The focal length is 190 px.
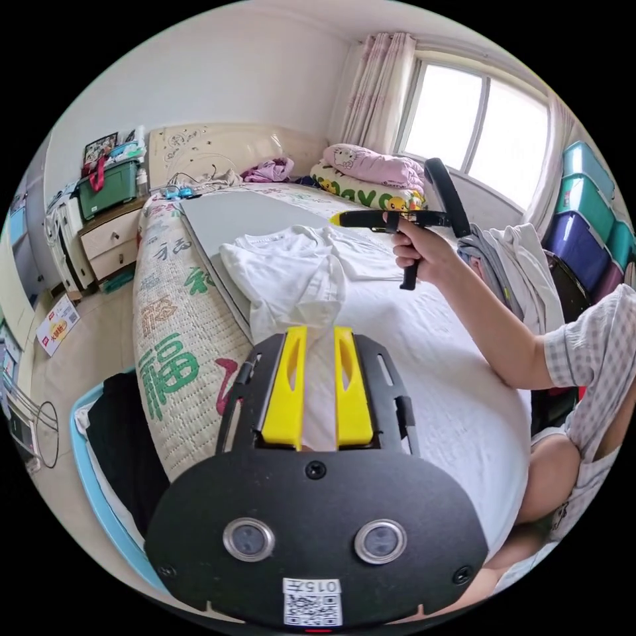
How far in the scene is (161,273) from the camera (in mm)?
308

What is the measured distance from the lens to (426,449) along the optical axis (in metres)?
0.143

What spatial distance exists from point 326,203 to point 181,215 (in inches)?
28.71

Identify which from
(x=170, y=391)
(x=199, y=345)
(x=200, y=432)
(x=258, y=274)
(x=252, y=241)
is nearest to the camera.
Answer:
(x=200, y=432)

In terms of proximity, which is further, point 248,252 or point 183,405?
point 248,252

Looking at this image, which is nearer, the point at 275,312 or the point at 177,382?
the point at 177,382

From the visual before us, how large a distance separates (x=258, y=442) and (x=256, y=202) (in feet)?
2.980

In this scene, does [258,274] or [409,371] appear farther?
[258,274]

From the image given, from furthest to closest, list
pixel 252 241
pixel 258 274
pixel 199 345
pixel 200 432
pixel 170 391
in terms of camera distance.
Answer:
1. pixel 252 241
2. pixel 258 274
3. pixel 199 345
4. pixel 170 391
5. pixel 200 432

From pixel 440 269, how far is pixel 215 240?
0.462m

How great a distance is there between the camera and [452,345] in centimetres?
25.7

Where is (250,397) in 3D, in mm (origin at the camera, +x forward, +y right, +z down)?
(73, -30, 32)

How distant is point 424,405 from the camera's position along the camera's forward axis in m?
0.179

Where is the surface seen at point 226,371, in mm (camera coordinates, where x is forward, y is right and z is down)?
(189, -105, 54)

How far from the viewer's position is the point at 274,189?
1.072 meters

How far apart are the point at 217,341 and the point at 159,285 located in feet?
0.713

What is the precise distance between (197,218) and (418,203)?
55.14 inches

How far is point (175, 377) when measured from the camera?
0.169 metres

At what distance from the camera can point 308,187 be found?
4.415 ft

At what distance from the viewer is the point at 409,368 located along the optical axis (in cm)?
21.3

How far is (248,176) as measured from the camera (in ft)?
4.035

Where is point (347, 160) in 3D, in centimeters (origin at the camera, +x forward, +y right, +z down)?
(110.3, 21.2, -125.8)

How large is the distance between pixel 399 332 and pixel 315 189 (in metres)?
1.530
